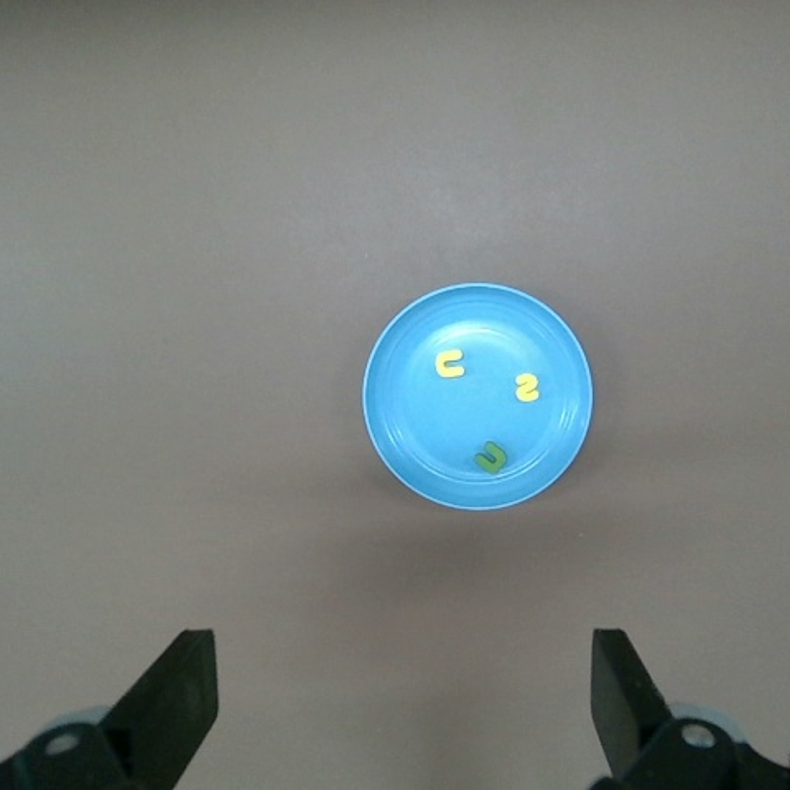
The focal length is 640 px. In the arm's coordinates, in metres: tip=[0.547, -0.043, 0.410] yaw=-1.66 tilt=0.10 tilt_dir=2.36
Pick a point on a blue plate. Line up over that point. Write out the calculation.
Blue plate: at (410, 435)
Going straight down, the gripper lands at: (463, 397)
Gap right in the picture ≈ -0.047 m
Gap up in the picture ≈ -0.032 m
Picture right, in the arm's axes = (cos(yaw), sin(yaw)) = (cos(-1.66), sin(-1.66)) = (-0.089, -0.996)
Picture up, in the arm's axes = (-sin(yaw), cos(yaw)) = (0.996, -0.089)
Move = gap right × picture right + gap up × picture up = -0.047 × (-0.089, -0.996) + (-0.032) × (0.996, -0.089) = (-0.028, 0.050) m
New position = tip + move = (0.547, -0.043) + (-0.028, 0.050) = (0.519, 0.007) m
Distance to move = √((-0.028)² + 0.050²) = 0.057 m
Lined up before the move (within 0.02 m)? 0.057 ≥ 0.02, so no
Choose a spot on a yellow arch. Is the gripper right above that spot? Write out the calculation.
Yellow arch: at (446, 367)
Going straight down, the gripper lands at: (463, 397)
Gap right in the picture ≈ -0.013 m
Gap up in the picture ≈ 0.027 m
Picture right, in the arm's axes = (cos(yaw), sin(yaw)) = (cos(-1.66), sin(-1.66)) = (-0.089, -0.996)
Picture up, in the arm's axes = (-sin(yaw), cos(yaw)) = (0.996, -0.089)
Move = gap right × picture right + gap up × picture up = -0.013 × (-0.089, -0.996) + 0.027 × (0.996, -0.089) = (0.028, 0.011) m
New position = tip + move = (0.547, -0.043) + (0.028, 0.011) = (0.575, -0.032) m
Distance to move = √(0.028² + 0.011²) = 0.030 m
Lined up (within 0.02 m)? 0.030 ≥ 0.02, so no
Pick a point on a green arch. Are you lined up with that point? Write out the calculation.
Green arch: at (491, 460)
Going straight down, the gripper lands at: (463, 397)
Gap right in the picture ≈ 0.025 m
Gap up in the picture ≈ -0.056 m
Picture right, in the arm's axes = (cos(yaw), sin(yaw)) = (cos(-1.66), sin(-1.66)) = (-0.089, -0.996)
Picture up, in the arm's axes = (-sin(yaw), cos(yaw)) = (0.996, -0.089)
Move = gap right × picture right + gap up × picture up = 0.025 × (-0.089, -0.996) + (-0.056) × (0.996, -0.089) = (-0.058, -0.020) m
New position = tip + move = (0.547, -0.043) + (-0.058, -0.020) = (0.489, -0.063) m
Distance to move = √((-0.058)² + (-0.020)²) = 0.061 m
Lined up (within 0.02 m)? 0.061 ≥ 0.02, so no
